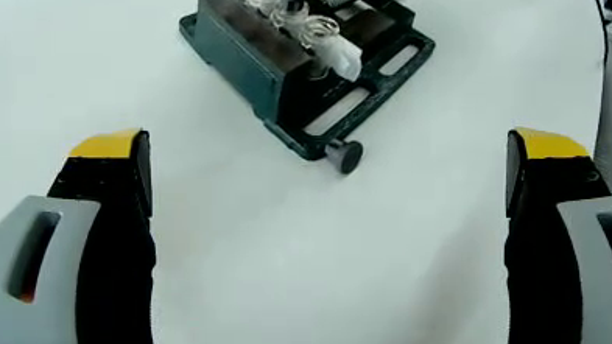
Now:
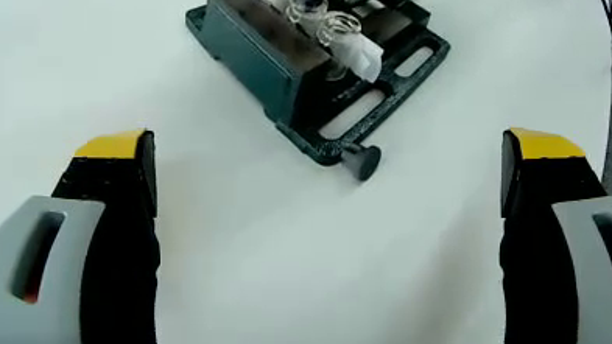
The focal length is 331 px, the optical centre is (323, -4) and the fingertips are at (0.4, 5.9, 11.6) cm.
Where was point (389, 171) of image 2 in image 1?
[373, 166]
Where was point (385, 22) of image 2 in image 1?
[369, 23]
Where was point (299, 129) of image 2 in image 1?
[285, 127]
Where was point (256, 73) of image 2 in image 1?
[244, 76]
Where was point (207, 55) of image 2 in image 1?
[200, 60]
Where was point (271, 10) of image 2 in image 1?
[257, 15]
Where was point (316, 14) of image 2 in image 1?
[298, 19]
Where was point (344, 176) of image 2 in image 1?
[328, 171]
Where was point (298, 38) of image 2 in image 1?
[281, 41]
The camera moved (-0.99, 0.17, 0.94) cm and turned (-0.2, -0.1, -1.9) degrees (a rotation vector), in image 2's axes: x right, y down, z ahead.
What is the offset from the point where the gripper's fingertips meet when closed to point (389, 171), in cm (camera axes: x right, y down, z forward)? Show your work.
Match in image 1: (373, 166)
Lens distortion: too large to triangulate
Estimated depth ≈ 14.7 cm
Right of the camera ≈ 3.3 cm
Down from the camera ≈ 8.8 cm
Offset = (right, down, depth) − fingertips = (3.3, 8.8, 14.7) − (0.4, 5.9, 11.6) = (2.9, 2.9, 3.1) cm
If I closed now, would that point be between the fingertips? no
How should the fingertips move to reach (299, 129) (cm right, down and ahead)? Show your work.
Match in image 1: (285, 127)
Lens distortion: too large to triangulate
Estimated depth ≈ 15.3 cm
Right of the camera ≈ -1.2 cm
Down from the camera ≈ 6.6 cm
Offset = (right, down, depth) − fingertips = (-1.2, 6.6, 15.3) − (0.4, 5.9, 11.6) = (-1.6, 0.7, 3.7) cm
If I closed now, would that point be between the fingertips? no
